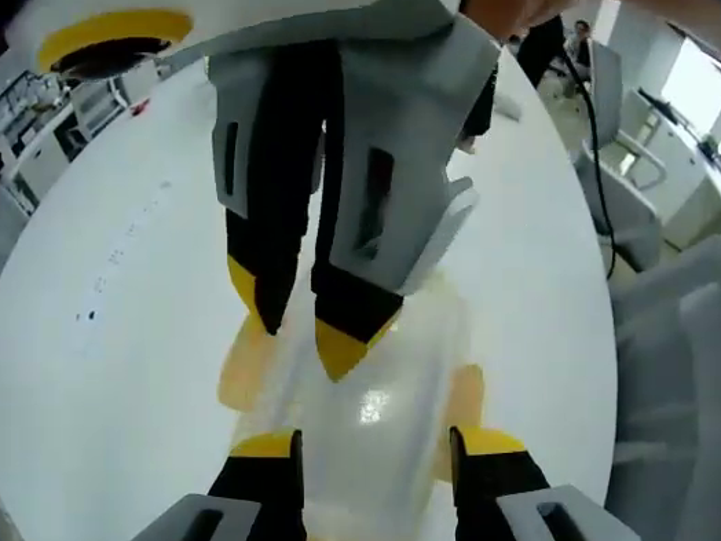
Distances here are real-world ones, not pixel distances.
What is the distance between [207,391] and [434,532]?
215 millimetres

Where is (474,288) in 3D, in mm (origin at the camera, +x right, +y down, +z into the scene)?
(106, 16, 259)

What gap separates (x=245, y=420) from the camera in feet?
0.642

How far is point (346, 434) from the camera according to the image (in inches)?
7.60

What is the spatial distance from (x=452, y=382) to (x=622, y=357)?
0.719 feet

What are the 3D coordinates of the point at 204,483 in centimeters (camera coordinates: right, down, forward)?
(-13.1, 16.7, 16.4)

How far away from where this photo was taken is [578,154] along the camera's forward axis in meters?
0.628

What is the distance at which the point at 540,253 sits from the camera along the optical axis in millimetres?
283

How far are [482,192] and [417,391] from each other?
252 millimetres

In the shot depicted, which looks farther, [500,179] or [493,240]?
[500,179]

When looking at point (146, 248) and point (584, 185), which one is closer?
point (146, 248)

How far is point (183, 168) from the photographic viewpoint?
36.8 cm

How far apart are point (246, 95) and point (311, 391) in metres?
0.201

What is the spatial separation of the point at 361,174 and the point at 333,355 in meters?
0.066

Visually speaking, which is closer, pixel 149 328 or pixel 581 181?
pixel 149 328

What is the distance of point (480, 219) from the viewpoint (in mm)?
307

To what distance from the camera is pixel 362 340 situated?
0.090m

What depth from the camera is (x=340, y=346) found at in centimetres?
9.7

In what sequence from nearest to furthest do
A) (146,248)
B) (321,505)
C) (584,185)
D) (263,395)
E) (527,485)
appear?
1. (527,485)
2. (321,505)
3. (263,395)
4. (146,248)
5. (584,185)

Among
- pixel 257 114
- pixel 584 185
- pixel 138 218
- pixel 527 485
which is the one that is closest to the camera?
pixel 527 485

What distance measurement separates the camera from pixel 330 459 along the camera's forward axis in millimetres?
182

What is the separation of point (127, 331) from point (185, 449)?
0.143 m

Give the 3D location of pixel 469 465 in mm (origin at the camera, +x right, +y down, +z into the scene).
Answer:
(33, 59, 69)
